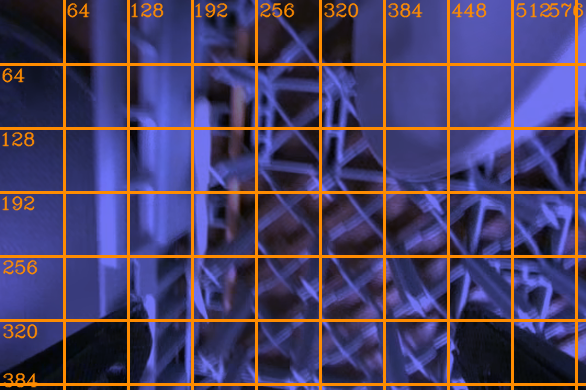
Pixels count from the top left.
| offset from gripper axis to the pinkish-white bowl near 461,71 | Right 5.4 cm, up 5.8 cm. |
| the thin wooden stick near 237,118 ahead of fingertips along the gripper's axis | 17.1 cm. |
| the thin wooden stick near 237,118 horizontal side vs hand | Left. |
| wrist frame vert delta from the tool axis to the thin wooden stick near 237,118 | Up 1.6 cm. |
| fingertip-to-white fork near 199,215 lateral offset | Left 7.9 cm. |
